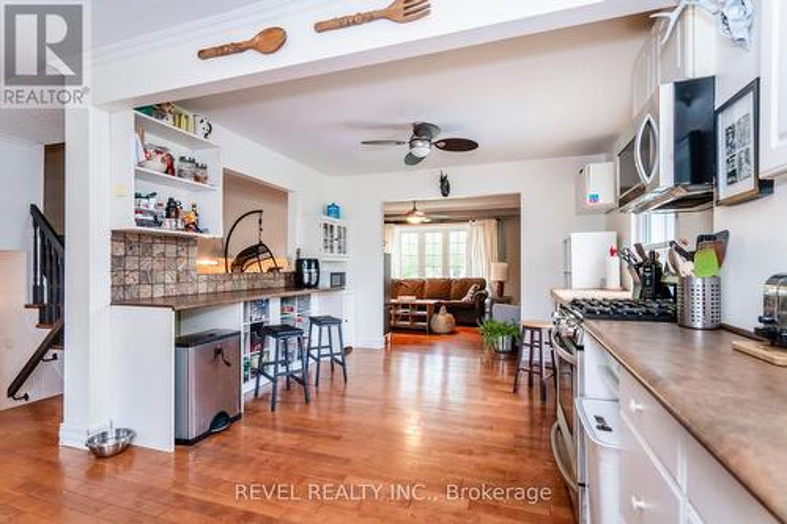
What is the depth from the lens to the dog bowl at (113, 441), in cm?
235.3
